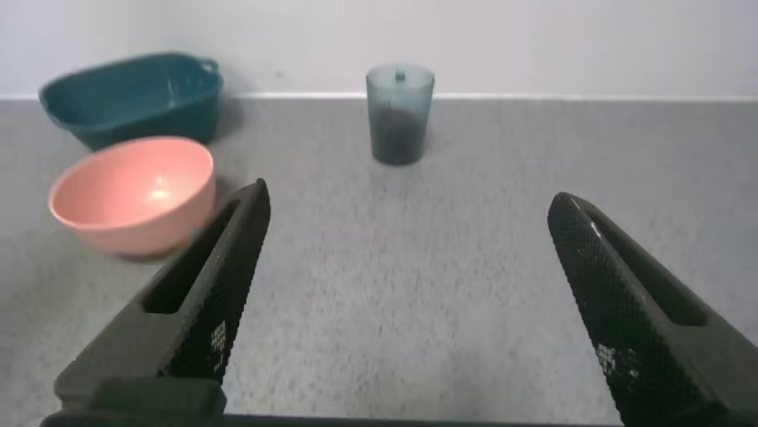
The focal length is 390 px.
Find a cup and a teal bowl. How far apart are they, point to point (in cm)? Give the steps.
Cup: pixel (399, 114), depth: about 46.4 cm
Teal bowl: pixel (133, 100), depth: about 59.7 cm
Difference across the image: about 41.3 cm
Depth difference = 59.7 - 46.4 = 13.3 cm
Straight-line distance = sqrt(difference across the image^2 + depth difference^2) = sqrt(41.3^2 + 13.3^2) = 43.4 cm
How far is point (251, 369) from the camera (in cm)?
30.7
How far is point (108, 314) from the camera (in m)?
0.34
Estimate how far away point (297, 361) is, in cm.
31.2
